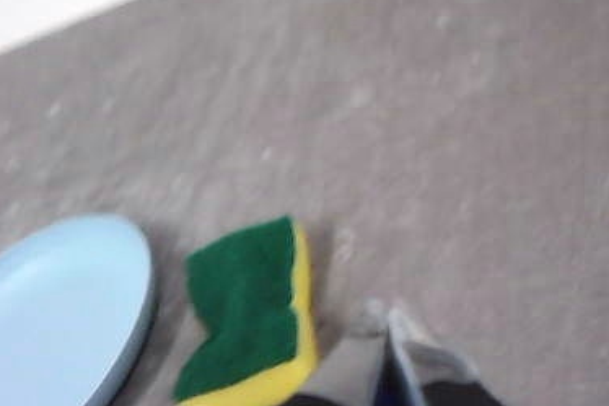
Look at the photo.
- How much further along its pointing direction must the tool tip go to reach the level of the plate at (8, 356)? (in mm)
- ~280 mm
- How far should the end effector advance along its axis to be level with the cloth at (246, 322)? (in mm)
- ~188 mm
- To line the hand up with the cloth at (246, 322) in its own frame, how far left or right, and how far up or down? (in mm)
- left by 68 mm and down by 116 mm
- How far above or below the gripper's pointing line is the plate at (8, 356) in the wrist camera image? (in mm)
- down by 198 mm
